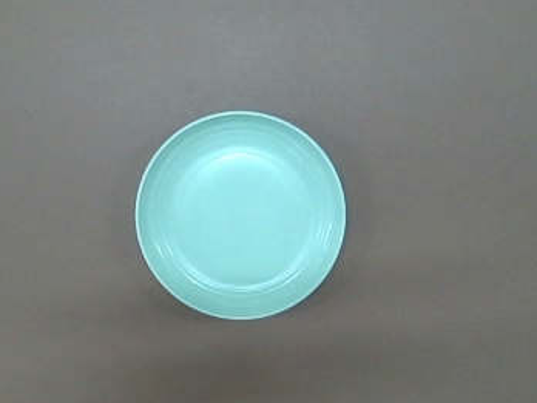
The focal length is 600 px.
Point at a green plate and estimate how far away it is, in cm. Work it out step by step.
Position in the image: (241, 201)
Edge pixels: (136, 215), (344, 215)
Span in the image = 344 - 136 = 208 px
Physical span ≈ 19.6 cm
Depth = focal length · physical span / span in the image = 600 · 19.6 / 208 = 56.5 cm
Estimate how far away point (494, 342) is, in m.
0.60
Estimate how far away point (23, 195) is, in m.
0.59
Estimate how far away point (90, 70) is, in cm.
57.3
